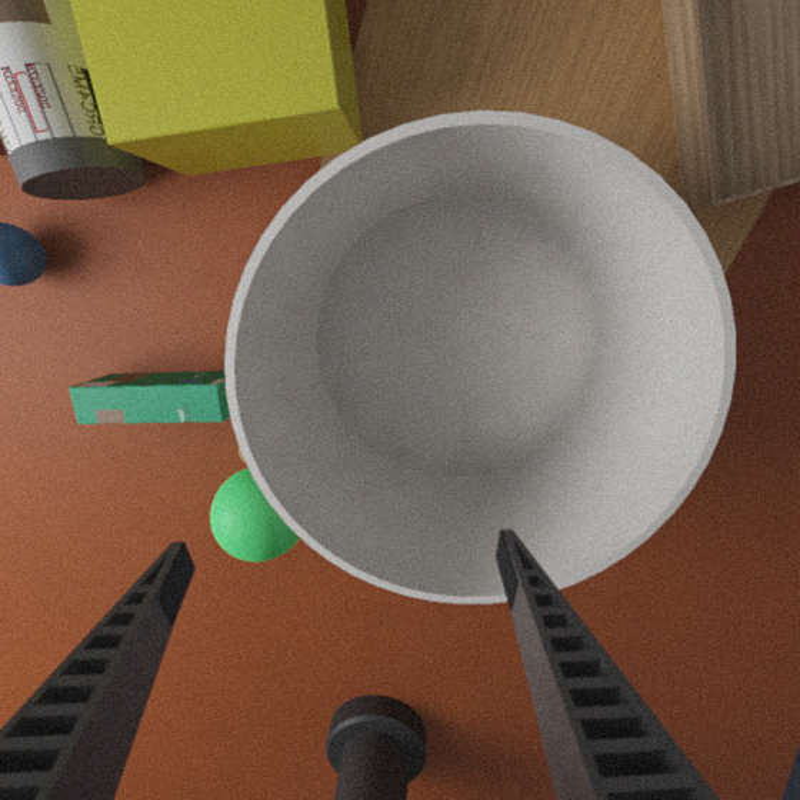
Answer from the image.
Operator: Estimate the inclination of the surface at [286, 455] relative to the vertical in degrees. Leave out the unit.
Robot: 1
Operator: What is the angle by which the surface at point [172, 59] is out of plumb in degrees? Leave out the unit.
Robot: 90
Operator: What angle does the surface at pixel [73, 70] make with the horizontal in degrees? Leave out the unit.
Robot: 57
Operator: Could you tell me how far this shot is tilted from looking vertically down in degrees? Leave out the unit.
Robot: 17
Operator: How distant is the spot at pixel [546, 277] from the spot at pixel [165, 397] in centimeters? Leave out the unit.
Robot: 25.7
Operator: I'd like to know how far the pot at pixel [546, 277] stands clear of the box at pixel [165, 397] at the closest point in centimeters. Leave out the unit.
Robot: 5.0
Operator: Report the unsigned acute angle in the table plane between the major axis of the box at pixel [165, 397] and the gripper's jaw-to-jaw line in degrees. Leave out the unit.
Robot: 1
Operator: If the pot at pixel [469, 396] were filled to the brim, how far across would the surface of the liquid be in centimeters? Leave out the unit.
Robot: 20.1
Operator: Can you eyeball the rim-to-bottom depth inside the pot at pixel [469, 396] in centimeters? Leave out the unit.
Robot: 11.9
